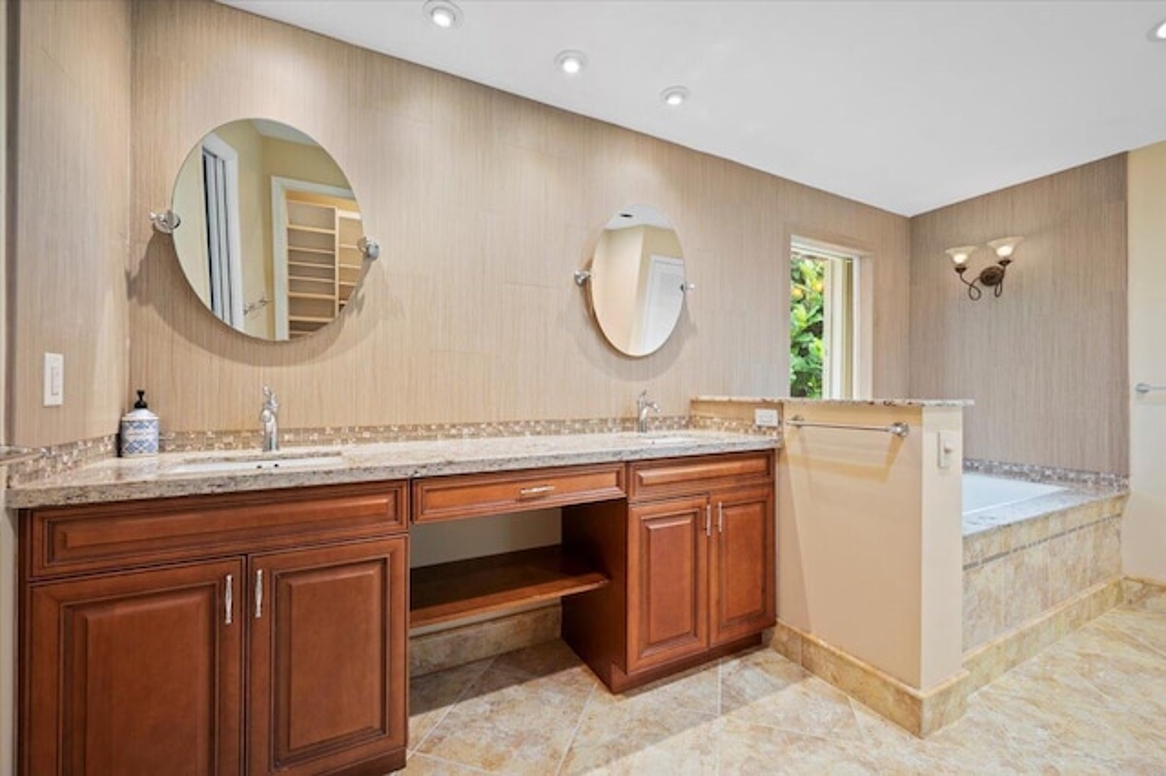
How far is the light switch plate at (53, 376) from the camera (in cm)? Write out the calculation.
Edge pixels: (53, 353), (53, 407)
Physical size ≈ 12.7 cm
Size in the image = 407 − 353 = 54 px
Focal length ≈ 510 px
Depth = focal length × physical size / size in the image = 510 × 12.7 / 54 = 119.9 cm
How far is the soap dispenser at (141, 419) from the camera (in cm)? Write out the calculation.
Edge pixels: (139, 389), (138, 456)
Physical size ≈ 20.8 cm
Size in the image = √((139 − 138)² + (456 − 389)²) = 67 px
Depth = focal length × physical size / size in the image = 510 × 20.8 / 67 = 158.3 cm
